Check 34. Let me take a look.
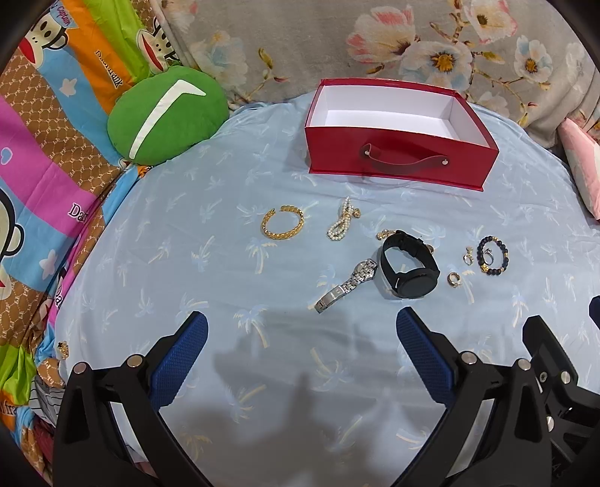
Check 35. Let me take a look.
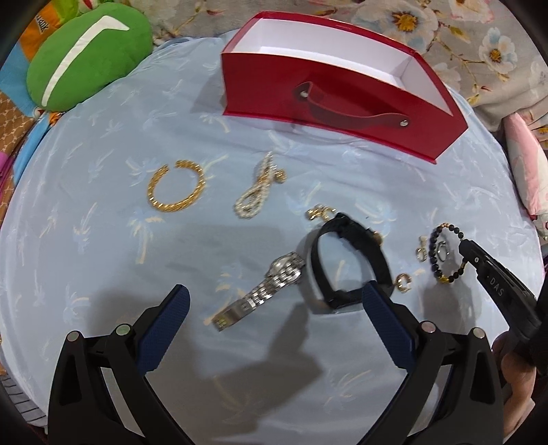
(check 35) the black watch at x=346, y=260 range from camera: 6.9 in
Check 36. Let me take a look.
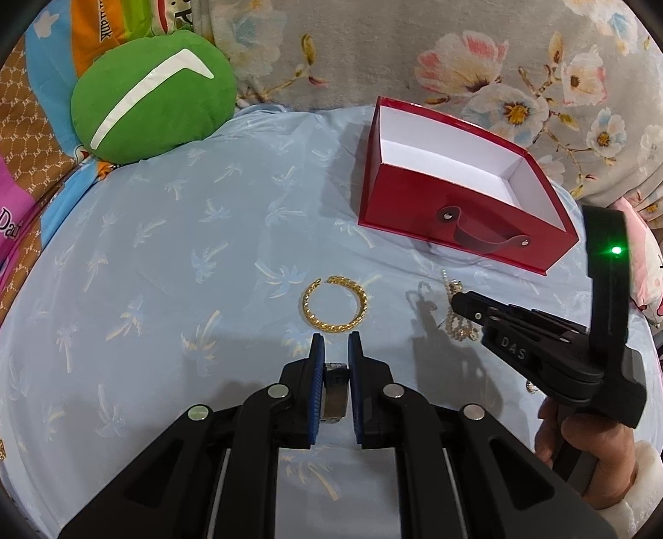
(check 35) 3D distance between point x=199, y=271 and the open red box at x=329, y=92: 8.8 in
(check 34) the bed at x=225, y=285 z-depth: 10.8 in
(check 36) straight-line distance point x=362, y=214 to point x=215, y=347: 9.0 in
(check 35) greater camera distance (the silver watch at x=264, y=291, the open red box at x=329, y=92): the open red box
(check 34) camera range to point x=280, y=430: 6.6 in
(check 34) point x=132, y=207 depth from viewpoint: 16.6 in
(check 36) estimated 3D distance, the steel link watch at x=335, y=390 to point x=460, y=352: 6.9 in
